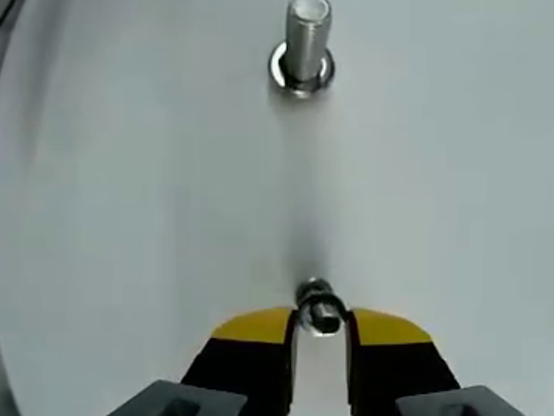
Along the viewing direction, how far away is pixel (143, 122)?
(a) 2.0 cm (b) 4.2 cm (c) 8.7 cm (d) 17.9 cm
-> (d)
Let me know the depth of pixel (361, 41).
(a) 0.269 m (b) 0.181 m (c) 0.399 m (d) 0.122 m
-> (b)
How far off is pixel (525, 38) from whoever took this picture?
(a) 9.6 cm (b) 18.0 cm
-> (b)
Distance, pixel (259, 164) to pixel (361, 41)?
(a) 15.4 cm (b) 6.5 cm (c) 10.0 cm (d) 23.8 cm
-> (c)
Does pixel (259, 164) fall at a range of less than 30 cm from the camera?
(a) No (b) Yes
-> (b)
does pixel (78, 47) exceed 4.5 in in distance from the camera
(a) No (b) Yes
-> (b)
